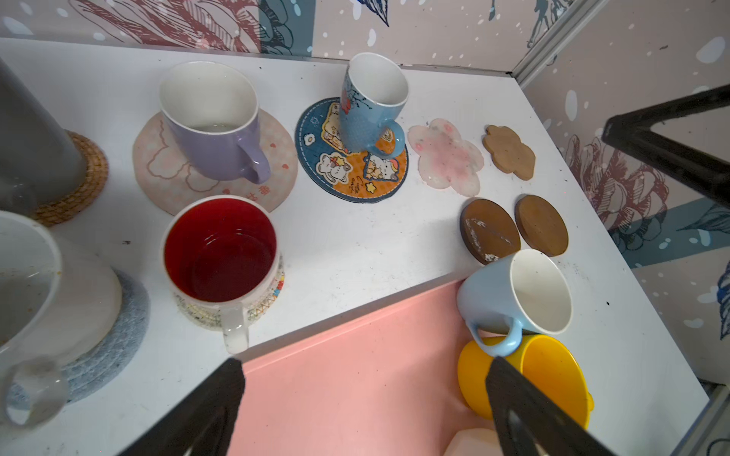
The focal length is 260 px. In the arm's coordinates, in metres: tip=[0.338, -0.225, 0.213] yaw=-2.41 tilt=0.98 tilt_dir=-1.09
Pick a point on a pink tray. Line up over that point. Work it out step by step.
Pink tray: pixel (358, 390)
Spot straight below the gripper: (297, 363)
Gap right in the picture ≈ 0.065 m
Gap up in the picture ≈ -0.025 m
Picture right, in the arm's axes = (cos(yaw), sin(yaw)) = (cos(-2.41), sin(-2.41)) = (-0.744, -0.668)
Picture up, in the arm's axes = (-sin(yaw), cos(yaw)) = (0.668, -0.744)
Move = gap right · picture right + gap up · picture up = 0.065 · (-0.744, -0.668) + (-0.025) · (0.668, -0.744) = (-0.065, -0.025) m
Target = tip + move = (0.338, -0.225) + (-0.065, -0.025) = (0.273, -0.250) m
Distance to move = √((-0.065)² + (-0.025)²) = 0.070 m
Already lined up (within 0.02 m)? 0.070 ≥ 0.02, so no
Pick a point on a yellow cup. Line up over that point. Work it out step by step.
Yellow cup: pixel (543, 361)
Spot straight below the gripper: (297, 363)
Gap right in the picture ≈ 0.246 m
Gap up in the picture ≈ -0.001 m
Picture right, in the arm's axes = (cos(yaw), sin(yaw)) = (cos(-2.41), sin(-2.41)) = (-0.744, -0.668)
Picture up, in the arm's axes = (-sin(yaw), cos(yaw)) = (0.668, -0.744)
Move = gap right · picture right + gap up · picture up = 0.246 · (-0.744, -0.668) + (-0.001) · (0.668, -0.744) = (-0.184, -0.164) m
Target = tip + move = (0.338, -0.225) + (-0.184, -0.164) = (0.154, -0.389) m
Distance to move = √((-0.184)² + (-0.164)²) = 0.246 m
Already lined up (within 0.02 m)? 0.246 ≥ 0.02, so no
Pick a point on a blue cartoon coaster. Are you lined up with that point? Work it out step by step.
Blue cartoon coaster: pixel (361, 178)
Spot straight below the gripper: (297, 363)
Gap right in the picture ≈ 0.066 m
Gap up in the picture ≈ 0.225 m
Picture right, in the arm's axes = (cos(yaw), sin(yaw)) = (cos(-2.41), sin(-2.41)) = (-0.744, -0.668)
Picture up, in the arm's axes = (-sin(yaw), cos(yaw)) = (0.668, -0.744)
Move = gap right · picture right + gap up · picture up = 0.066 · (-0.744, -0.668) + 0.225 · (0.668, -0.744) = (0.101, -0.211) m
Target = tip + move = (0.338, -0.225) + (0.101, -0.211) = (0.439, -0.436) m
Distance to move = √(0.101² + (-0.211)²) = 0.234 m
Lined up (within 0.02 m)? 0.234 ≥ 0.02, so no
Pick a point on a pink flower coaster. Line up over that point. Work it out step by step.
Pink flower coaster: pixel (452, 160)
Spot straight below the gripper: (297, 363)
Gap right in the picture ≈ 0.235 m
Gap up in the picture ≈ 0.296 m
Picture right, in the arm's axes = (cos(yaw), sin(yaw)) = (cos(-2.41), sin(-2.41)) = (-0.744, -0.668)
Picture up, in the arm's axes = (-sin(yaw), cos(yaw)) = (0.668, -0.744)
Move = gap right · picture right + gap up · picture up = 0.235 · (-0.744, -0.668) + 0.296 · (0.668, -0.744) = (0.023, -0.377) m
Target = tip + move = (0.338, -0.225) + (0.023, -0.377) = (0.361, -0.602) m
Distance to move = √(0.023² + (-0.377)²) = 0.378 m
Already lined up (within 0.02 m)? 0.378 ≥ 0.02, so no
